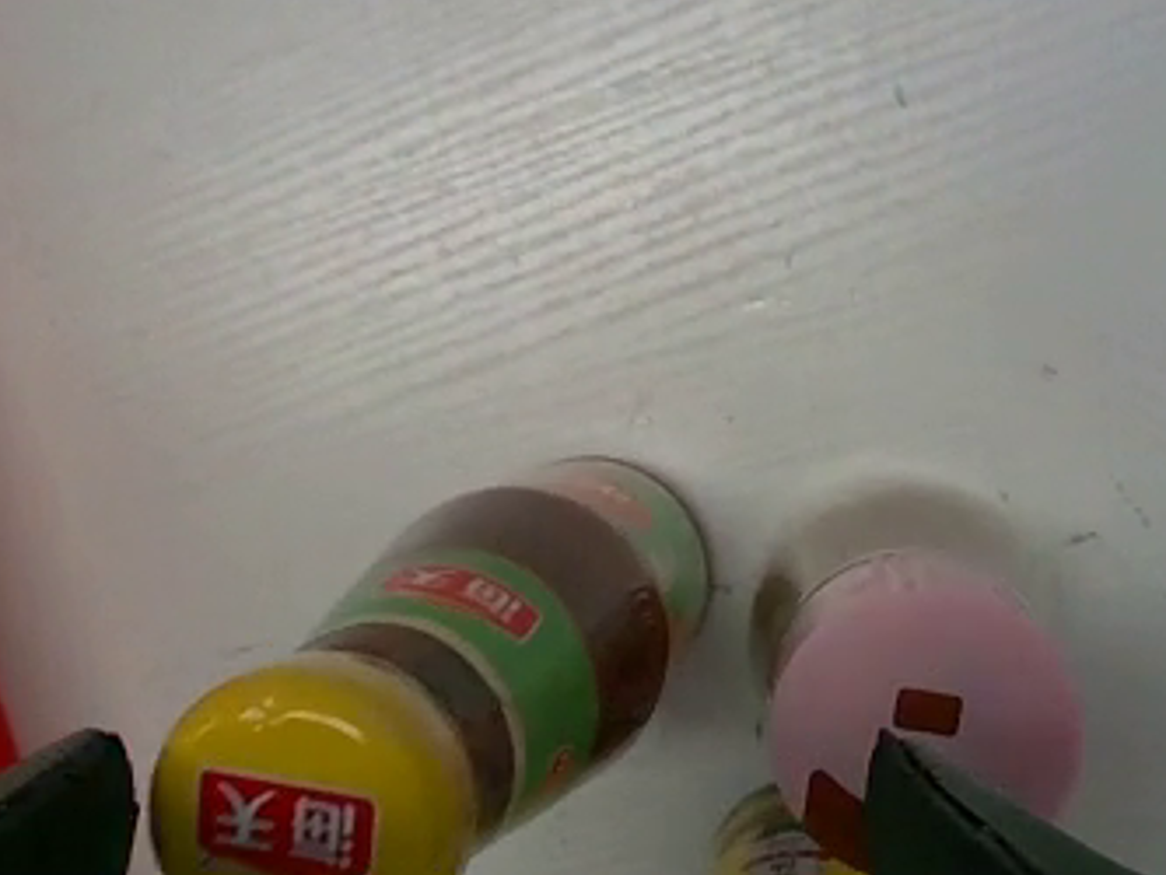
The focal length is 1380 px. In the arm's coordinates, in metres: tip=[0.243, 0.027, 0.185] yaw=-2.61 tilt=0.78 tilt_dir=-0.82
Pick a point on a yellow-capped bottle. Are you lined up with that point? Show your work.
Yellow-capped bottle: at (323, 799)
Where the gripper would land if lowered straight down: (495, 764)
Error right in the picture: about -0.014 m
Error up in the picture: about -0.001 m
Picture right, in the arm's axes = (cos(yaw), sin(yaw)) = (cos(-2.61), sin(-2.61)) = (-0.862, -0.507)
Picture up, in the arm's axes = (-sin(yaw), cos(yaw)) = (0.507, -0.862)
Move = error right * picture right + error up * picture up = -0.014 * (-0.862, -0.507) + (-0.001) * (0.507, -0.862) = (0.012, 0.008) m
Target = tip + move = (0.243, 0.027) + (0.012, 0.008) = (0.255, 0.035) m
Distance to move = sqrt(0.012^2 + 0.008^2) = 0.014 m
Lined up (within 0.02 m)? 0.014 < 0.02, so yes
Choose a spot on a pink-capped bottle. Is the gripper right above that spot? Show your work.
Pink-capped bottle: at (891, 624)
Where the gripper would land if lowered straight down: (495, 764)
Error right in the picture: about 0.043 m
Error up in the picture: about 0.007 m
Picture right, in the arm's axes = (cos(yaw), sin(yaw)) = (cos(-2.61), sin(-2.61)) = (-0.862, -0.507)
Picture up, in the arm's axes = (-sin(yaw), cos(yaw)) = (0.507, -0.862)
Move = error right * picture right + error up * picture up = 0.043 * (-0.862, -0.507) + 0.007 * (0.507, -0.862) = (-0.034, -0.028) m
Target = tip + move = (0.243, 0.027) + (-0.034, -0.028) = (0.209, -0.001) m
Distance to move = sqrt((-0.034)^2 + (-0.028)^2) = 0.044 m
Lined up (within 0.02 m)? 0.044 >= 0.02, so no
